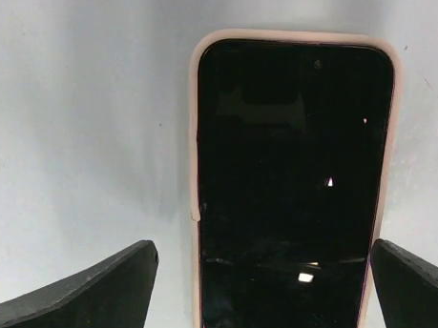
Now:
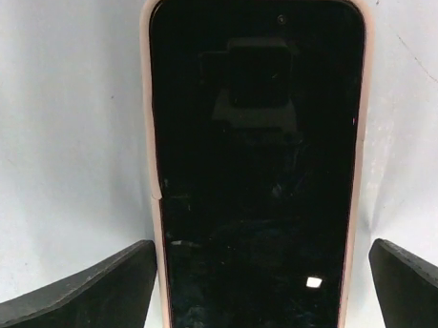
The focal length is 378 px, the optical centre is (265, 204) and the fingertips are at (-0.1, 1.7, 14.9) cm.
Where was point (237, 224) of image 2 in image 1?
[266, 244]
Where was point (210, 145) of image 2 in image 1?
[245, 173]
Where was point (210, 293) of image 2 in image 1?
[239, 306]
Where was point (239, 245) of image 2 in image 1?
[268, 264]
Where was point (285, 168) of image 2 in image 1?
[315, 197]
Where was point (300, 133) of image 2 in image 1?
[329, 165]
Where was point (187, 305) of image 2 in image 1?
[217, 316]
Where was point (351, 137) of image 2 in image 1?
[377, 169]
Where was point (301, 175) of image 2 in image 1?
[327, 203]
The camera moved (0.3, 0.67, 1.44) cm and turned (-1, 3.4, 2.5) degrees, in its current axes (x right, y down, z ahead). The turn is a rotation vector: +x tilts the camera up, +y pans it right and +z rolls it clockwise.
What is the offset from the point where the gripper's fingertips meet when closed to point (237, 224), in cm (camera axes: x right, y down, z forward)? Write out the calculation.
In image 1: (266, 244)
Lens distortion: small
With the camera's turn undone = (266, 244) rotated by (1, -3.4, -2.5) degrees = (245, 238)
Parallax in y = 238 - 224 = 14 px
Pixels from centre = 238 - 204 = 34 px
Depth = (focal length × move down - pixels from centre × move ahead) / parallax = (378 × 0.67 - 34 × 1.44) / 14 = (253.26 - 48.96) / 14 = 204.3 / 14 = 14.6 cm
Right of the camera = (x - centre x) × depth / focal length = (237 - 265) × 14.6 / 378 = -1.1 cm
Down from the camera = (y - centre y) × depth / focal length = (224 - 204) × 14.6 / 378 = 0.8 cm
From the fingertips = (right, down, depth) - fingertips = (-1.1, 0.8, 14.6) - (-0.1, 1.7, 14.9) = (-1.0, -0.9, -0.3) cm
Would closing now pinch that exact spot? yes
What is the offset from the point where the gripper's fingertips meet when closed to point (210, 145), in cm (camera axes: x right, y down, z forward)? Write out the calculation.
In image 1: (245, 173)
Lens distortion: small
With the camera's turn undone = (245, 173) rotated by (1, -3.4, -2.5) degrees = (221, 168)
Parallax in y = 168 - 145 = 23 px
Pixels from centre = 168 - 204 = -36 px
Depth = (focal length × move down - pixels from centre × move ahead) / parallax = (378 × 0.67 - (-36) × 1.44) / 23 = (253.26 - (-51.84)) / 23 = 305.1 / 23 = 13.3 cm
Right of the camera = (x - centre x) × depth / focal length = (210 - 265) × 13.3 / 378 = -1.9 cm
Down from the camera = (y - centre y) × depth / focal length = (145 - 204) × 13.3 / 378 = -2.1 cm
From the fingertips = (right, down, depth) - fingertips = (-1.9, -2.1, 13.3) - (-0.1, 1.7, 14.9) = (-1.8, -3.8, -1.6) cm
Would closing now pinch that exact spot? no
